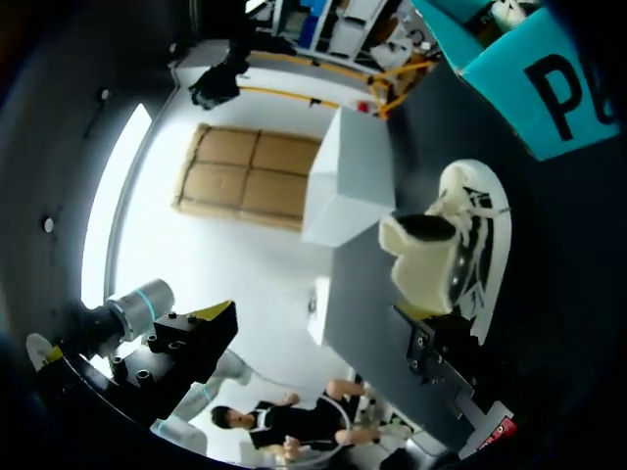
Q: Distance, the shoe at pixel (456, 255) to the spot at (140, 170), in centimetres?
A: 230.2 centimetres
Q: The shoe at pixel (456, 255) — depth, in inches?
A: 6.1 inches
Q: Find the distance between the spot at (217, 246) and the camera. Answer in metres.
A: 1.481 metres
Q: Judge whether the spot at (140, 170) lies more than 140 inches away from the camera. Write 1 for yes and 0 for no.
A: 0
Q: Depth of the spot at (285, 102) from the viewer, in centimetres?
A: 181.1 centimetres
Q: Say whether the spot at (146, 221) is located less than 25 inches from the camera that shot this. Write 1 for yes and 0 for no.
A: 0
